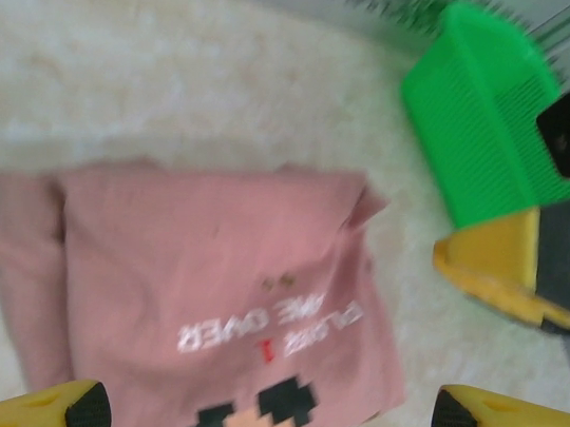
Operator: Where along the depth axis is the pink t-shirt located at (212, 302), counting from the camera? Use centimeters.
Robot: Estimated at 24.1 centimeters.
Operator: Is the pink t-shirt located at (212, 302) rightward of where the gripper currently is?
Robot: no
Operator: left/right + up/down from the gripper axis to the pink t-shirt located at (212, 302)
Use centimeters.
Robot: The gripper should go 3.3 centimeters to the left and 6.0 centimeters down.
